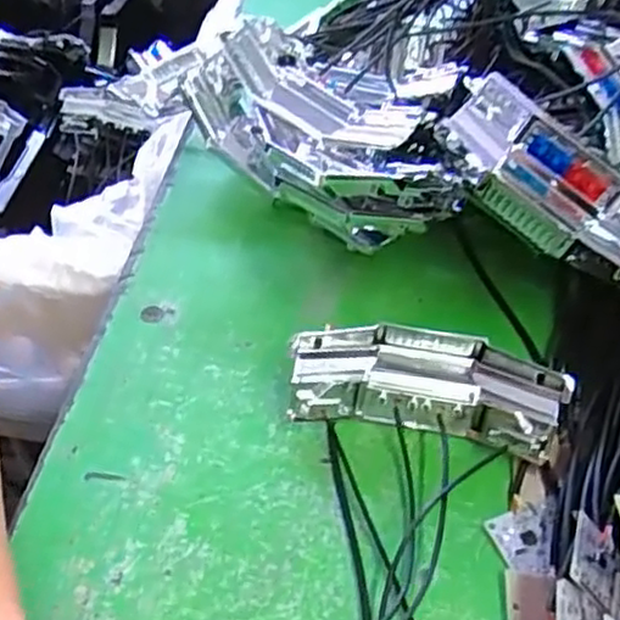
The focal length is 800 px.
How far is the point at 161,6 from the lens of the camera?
2.791 feet

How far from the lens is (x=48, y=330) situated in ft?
1.356

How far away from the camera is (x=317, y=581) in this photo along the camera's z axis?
26.4 cm

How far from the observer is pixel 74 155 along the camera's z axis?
66.5 cm

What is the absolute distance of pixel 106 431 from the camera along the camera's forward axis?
29.8 centimetres

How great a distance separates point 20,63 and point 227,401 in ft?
1.625

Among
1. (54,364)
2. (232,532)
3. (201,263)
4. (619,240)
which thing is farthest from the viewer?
(54,364)

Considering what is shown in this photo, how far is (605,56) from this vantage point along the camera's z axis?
1.121 ft

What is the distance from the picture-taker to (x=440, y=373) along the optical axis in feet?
1.019

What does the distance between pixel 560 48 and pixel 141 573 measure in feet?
0.878

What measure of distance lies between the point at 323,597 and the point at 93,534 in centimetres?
8.1

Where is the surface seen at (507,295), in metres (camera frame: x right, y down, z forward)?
(0.086, -0.006, 0.360)

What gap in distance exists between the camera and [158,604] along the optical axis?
255mm

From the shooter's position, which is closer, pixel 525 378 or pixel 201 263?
pixel 525 378

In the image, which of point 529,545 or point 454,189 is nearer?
point 529,545

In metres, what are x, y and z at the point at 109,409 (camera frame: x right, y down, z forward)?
(-0.078, 0.039, 0.305)

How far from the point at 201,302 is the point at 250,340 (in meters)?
0.031

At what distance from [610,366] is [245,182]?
18.5 cm

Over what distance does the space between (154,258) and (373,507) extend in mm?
152

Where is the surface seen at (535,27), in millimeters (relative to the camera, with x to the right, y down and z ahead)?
(96, -120, 355)

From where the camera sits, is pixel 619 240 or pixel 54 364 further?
pixel 54 364

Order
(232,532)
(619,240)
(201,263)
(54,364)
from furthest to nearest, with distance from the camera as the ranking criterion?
1. (54,364)
2. (201,263)
3. (619,240)
4. (232,532)

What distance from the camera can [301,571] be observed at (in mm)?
266
